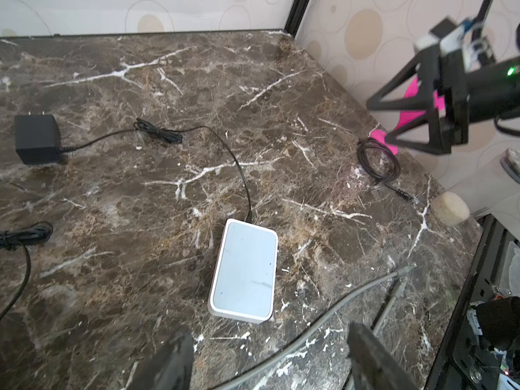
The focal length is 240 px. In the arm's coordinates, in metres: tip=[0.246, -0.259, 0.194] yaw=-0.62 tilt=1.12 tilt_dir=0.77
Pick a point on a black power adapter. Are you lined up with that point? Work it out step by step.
Black power adapter: pixel (37, 138)
Where the gripper would land if lowered vertically: (202, 368)
Gap right in the picture ≈ -0.213 m
Gap up in the picture ≈ 0.199 m
Picture right, in the arm's axes = (cos(yaw), sin(yaw)) = (cos(-0.62), sin(-0.62)) = (0.814, -0.581)
Picture up, in the arm's axes = (-sin(yaw), cos(yaw)) = (0.581, 0.814)
Move = gap right × picture right + gap up × picture up = -0.213 × (0.814, -0.581) + 0.199 × (0.581, 0.814) = (-0.058, 0.286) m
Goal = tip + move = (0.246, -0.259) + (-0.058, 0.286) = (0.188, 0.027) m
Distance to move = √((-0.058)² + 0.286²) = 0.292 m
Lined up (within 0.02 m)? 0.292 ≥ 0.02, so no
